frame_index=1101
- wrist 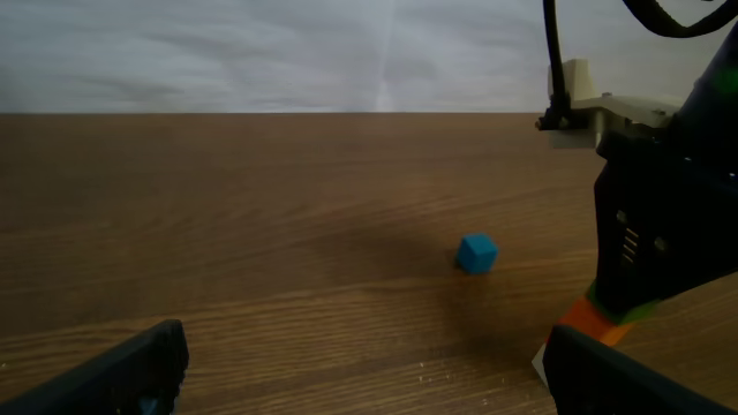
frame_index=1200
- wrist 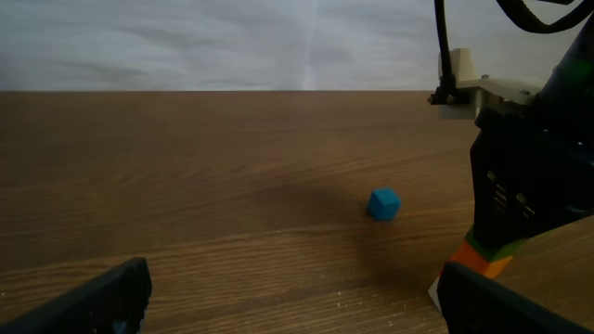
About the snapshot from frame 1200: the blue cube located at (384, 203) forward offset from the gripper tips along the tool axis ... 9 inches
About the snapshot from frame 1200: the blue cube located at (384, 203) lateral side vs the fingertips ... Right
